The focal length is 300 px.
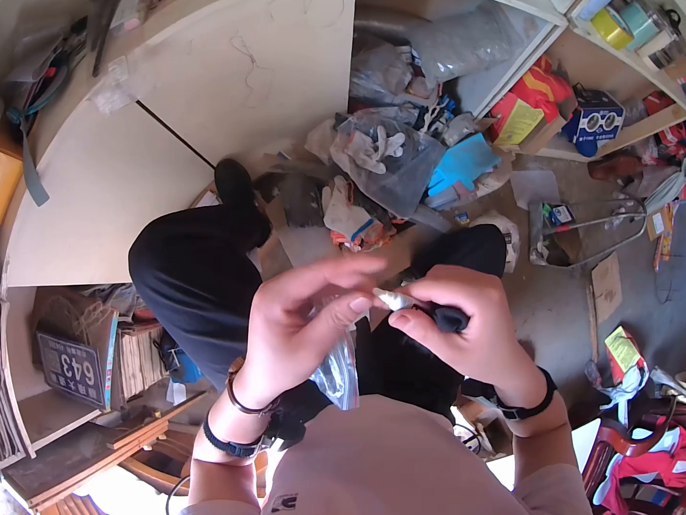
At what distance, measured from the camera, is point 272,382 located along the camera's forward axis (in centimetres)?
20.5

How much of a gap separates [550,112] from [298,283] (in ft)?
3.00

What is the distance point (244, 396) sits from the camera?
0.724 ft

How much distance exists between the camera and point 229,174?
2.442 feet

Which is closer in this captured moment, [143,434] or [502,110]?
[143,434]

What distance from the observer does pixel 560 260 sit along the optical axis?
107.6 centimetres

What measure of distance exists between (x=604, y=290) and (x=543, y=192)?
70.1 centimetres

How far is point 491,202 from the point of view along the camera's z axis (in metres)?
1.13

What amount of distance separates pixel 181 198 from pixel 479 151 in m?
0.89

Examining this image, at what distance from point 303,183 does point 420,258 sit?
0.39 m

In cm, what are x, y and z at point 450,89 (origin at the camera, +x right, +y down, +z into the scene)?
(39.7, -60.7, 91.1)

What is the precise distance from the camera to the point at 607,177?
1.15 metres

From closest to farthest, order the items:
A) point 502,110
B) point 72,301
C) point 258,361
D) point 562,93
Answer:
point 258,361 → point 72,301 → point 562,93 → point 502,110

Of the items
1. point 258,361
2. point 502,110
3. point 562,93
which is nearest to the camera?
point 258,361

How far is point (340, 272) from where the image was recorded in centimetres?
19.5

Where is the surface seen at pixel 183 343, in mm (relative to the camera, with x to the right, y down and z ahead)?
(-240, 130, 389)

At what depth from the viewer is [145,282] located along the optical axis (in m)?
0.35

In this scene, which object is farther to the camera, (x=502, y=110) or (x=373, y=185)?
(x=502, y=110)

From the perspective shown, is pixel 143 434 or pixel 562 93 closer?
pixel 143 434

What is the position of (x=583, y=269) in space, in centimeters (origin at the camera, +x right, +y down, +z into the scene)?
(113.1, 6.0, 106.0)

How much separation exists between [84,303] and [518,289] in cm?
154.9

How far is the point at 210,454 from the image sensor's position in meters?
0.27

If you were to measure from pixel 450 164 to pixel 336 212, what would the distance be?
1.183 feet
